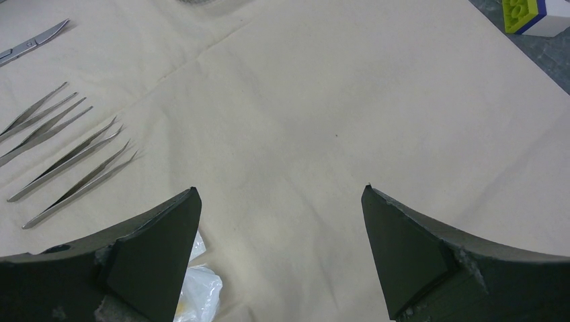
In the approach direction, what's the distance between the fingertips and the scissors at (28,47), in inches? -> 7.9 in.
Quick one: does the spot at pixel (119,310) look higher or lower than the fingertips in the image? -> Lower.
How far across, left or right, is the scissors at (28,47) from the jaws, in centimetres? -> Left 26.4 cm.
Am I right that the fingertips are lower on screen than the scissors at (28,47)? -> Yes.
